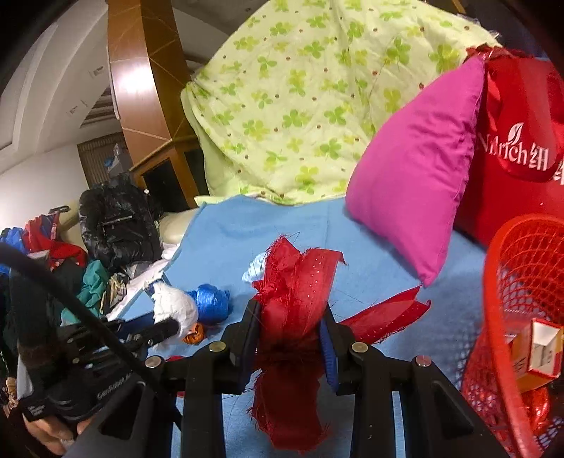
the spot at pixel <342, 273>/the spot at pixel <187, 112> closer to camera = The spot at pixel <342, 273>.
depth separation the spot at pixel <377, 362> to the spot at pixel <247, 229> = 0.573m.
the spot at pixel <211, 212> to the spot at pixel <258, 257> straight line = 0.403m.
distance the spot at pixel <377, 362> to the spot at pixel <381, 224> = 0.320m.
